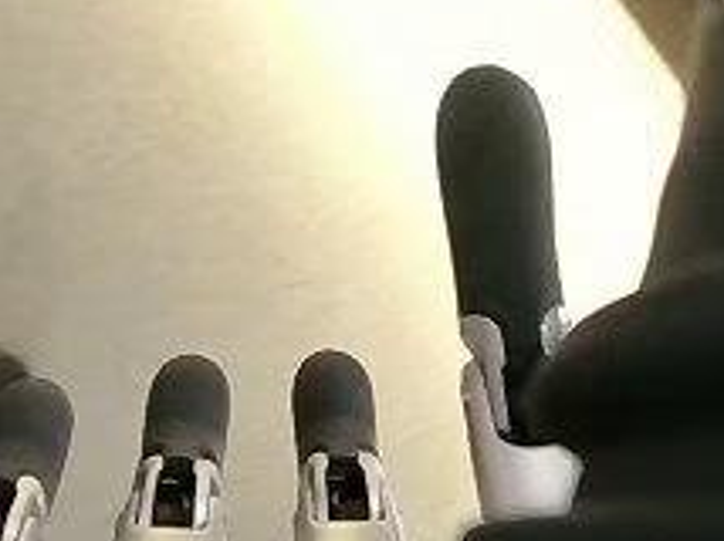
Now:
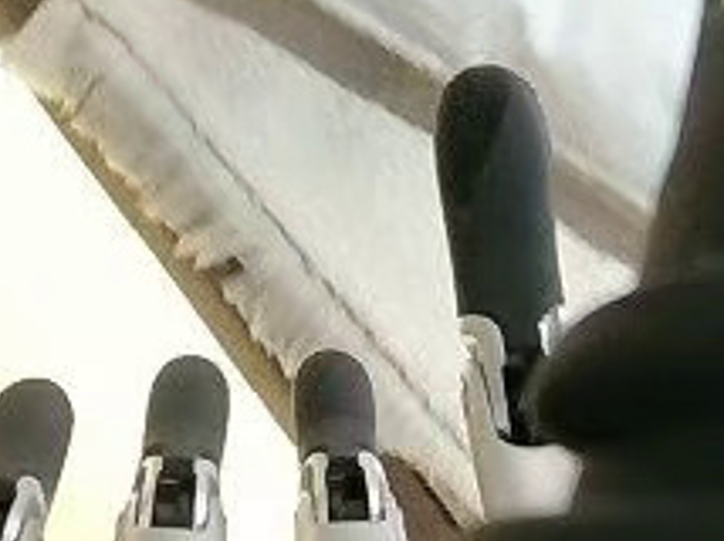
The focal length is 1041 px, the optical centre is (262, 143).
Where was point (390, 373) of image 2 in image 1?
out of view
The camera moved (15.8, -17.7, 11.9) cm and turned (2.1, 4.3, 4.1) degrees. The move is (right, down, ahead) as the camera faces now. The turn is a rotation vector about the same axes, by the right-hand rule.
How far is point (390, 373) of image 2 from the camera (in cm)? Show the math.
Same point in image 1: out of view, so can't triangulate
Depth ≈ 38.5 cm
